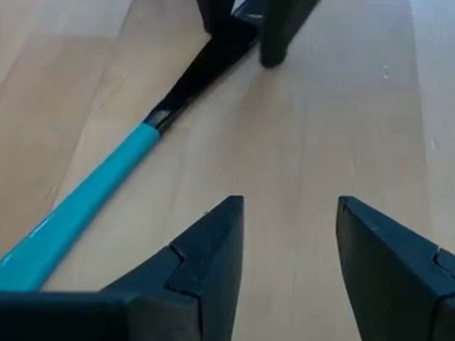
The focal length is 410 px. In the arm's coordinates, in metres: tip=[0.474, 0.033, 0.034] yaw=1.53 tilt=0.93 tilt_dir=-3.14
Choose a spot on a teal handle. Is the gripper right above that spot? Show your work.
Teal handle: at (19, 272)
Where the gripper would land: (287, 257)
Gap right in the image ≈ -0.094 m
Gap up in the image ≈ -0.005 m
Image right, in the arm's axes = (cos(yaw), sin(yaw)) = (cos(1.53), sin(1.53)) = (0.041, 0.999)
Image up, in the arm's axes = (-sin(yaw), cos(yaw)) = (-0.999, 0.041)
Move = gap right · image right + gap up · image up = -0.094 · (0.041, 0.999) + (-0.005) · (-0.999, 0.041) = (0.001, -0.094) m
Goal = tip + move = (0.474, 0.033) + (0.001, -0.094) = (0.475, -0.061) m
Distance to move = √(0.001² + (-0.094)²) = 0.094 m
Lined up (within 0.02 m)? 0.094 ≥ 0.02, so no
